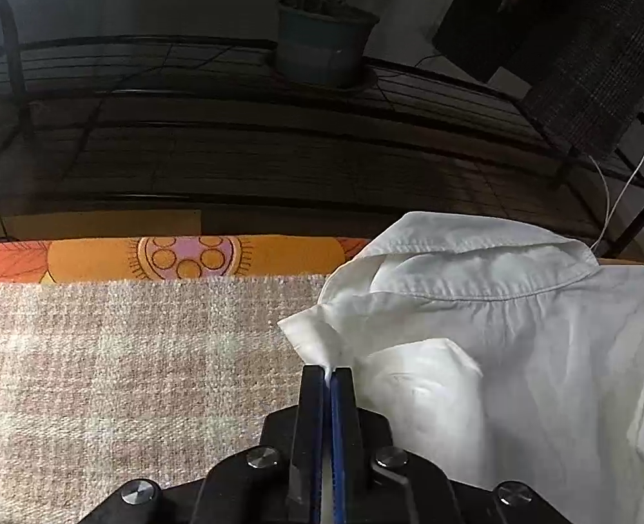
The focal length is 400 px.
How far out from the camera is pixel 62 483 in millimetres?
105

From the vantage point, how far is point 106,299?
0.160m

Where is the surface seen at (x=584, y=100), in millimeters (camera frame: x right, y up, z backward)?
(336, 211, -401)

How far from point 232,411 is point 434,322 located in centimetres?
9.2

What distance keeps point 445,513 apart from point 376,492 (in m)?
0.016

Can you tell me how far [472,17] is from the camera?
22.57 inches

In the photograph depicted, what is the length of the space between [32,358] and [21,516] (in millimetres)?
68

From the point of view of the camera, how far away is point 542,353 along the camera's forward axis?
0.172 meters

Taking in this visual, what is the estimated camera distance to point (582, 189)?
3.518 feet

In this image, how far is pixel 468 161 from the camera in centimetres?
96.9

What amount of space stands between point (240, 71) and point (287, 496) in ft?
1.954

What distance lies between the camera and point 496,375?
15.9 cm

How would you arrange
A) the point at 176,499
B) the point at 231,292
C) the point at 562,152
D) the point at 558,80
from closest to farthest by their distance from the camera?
the point at 176,499 → the point at 231,292 → the point at 558,80 → the point at 562,152

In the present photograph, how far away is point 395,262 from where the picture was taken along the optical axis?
186mm

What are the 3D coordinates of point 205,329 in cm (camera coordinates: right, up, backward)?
(-4.9, -2.8, -16.0)

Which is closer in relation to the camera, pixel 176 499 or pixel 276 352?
pixel 176 499

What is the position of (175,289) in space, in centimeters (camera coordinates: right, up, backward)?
(-6.6, -1.2, -17.1)

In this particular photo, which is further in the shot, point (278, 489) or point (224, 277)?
point (224, 277)

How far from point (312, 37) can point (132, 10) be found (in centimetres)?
67.1

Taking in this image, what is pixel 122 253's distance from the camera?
0.599ft

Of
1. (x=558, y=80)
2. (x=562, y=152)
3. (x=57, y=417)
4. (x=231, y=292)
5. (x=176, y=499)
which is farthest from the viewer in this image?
(x=562, y=152)

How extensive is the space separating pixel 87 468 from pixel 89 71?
2.008 feet

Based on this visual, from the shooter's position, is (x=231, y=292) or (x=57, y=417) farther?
(x=231, y=292)
